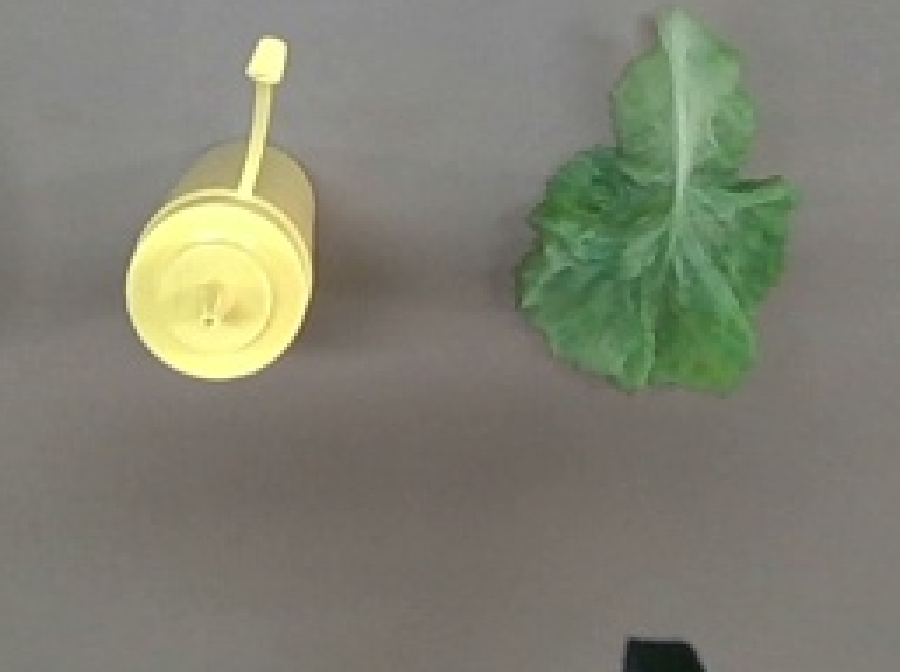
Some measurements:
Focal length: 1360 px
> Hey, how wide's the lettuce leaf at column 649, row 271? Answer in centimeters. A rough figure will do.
11 cm.
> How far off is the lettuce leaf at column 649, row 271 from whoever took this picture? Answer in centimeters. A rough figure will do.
60 cm.
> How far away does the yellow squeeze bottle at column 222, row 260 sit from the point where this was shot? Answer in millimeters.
448 mm.
